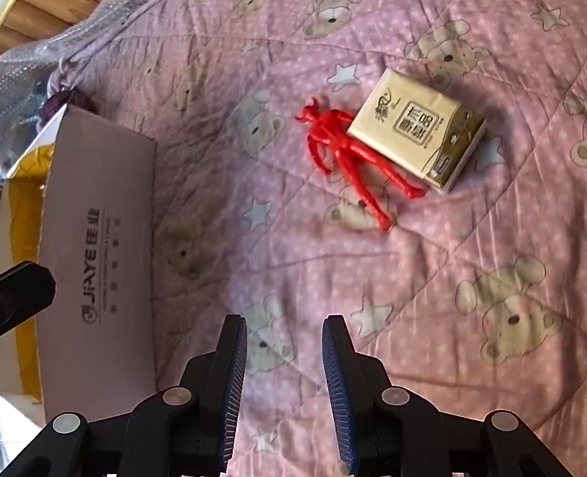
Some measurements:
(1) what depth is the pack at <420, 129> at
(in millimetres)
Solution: 206 millimetres
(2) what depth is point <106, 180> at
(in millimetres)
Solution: 323 millimetres
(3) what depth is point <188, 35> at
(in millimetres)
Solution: 407 millimetres
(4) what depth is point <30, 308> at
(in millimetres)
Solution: 115 millimetres
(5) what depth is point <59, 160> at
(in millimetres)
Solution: 281 millimetres
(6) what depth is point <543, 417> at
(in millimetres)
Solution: 158 millimetres
